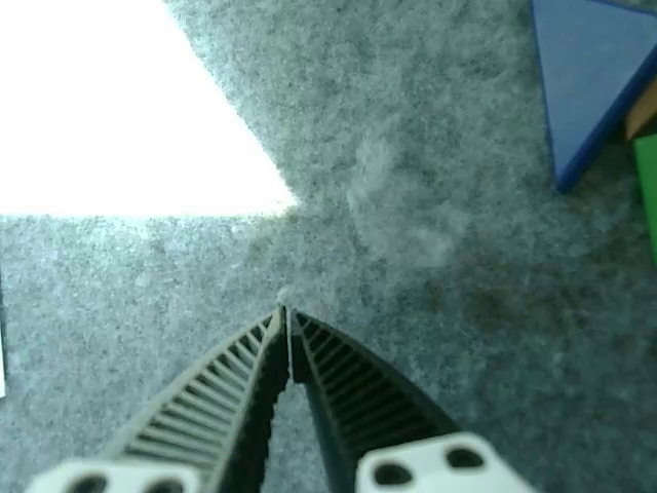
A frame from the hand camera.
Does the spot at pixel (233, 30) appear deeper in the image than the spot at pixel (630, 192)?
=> Yes
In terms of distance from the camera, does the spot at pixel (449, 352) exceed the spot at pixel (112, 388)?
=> No
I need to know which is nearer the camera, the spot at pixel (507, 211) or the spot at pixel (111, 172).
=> The spot at pixel (507, 211)
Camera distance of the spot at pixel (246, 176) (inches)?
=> About 6.5 inches
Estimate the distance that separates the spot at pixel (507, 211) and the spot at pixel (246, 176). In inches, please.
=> About 3.5 inches
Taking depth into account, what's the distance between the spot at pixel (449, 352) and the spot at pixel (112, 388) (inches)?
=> About 4.7 inches
